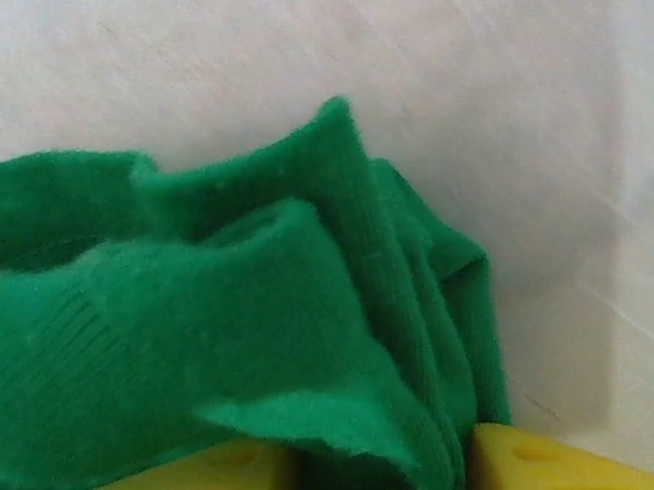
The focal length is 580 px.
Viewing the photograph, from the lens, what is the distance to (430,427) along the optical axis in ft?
0.235

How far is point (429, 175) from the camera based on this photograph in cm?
8.5

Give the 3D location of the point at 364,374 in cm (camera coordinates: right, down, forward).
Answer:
(0.4, 1.5, 6.8)

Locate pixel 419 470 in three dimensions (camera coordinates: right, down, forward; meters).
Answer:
(0.011, 0.027, 0.069)

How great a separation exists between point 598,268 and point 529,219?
0.011 metres

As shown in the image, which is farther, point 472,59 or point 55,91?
point 55,91

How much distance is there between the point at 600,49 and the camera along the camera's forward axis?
0.069 meters

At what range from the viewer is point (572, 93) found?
0.236 ft

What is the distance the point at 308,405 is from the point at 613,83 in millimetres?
54

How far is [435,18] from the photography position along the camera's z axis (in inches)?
3.09

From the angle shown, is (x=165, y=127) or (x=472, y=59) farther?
(x=165, y=127)

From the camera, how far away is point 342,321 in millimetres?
67

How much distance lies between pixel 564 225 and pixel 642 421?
30 mm

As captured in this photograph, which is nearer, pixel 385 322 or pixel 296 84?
pixel 385 322

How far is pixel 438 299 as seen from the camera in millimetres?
79

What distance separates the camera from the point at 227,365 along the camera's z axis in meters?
0.066
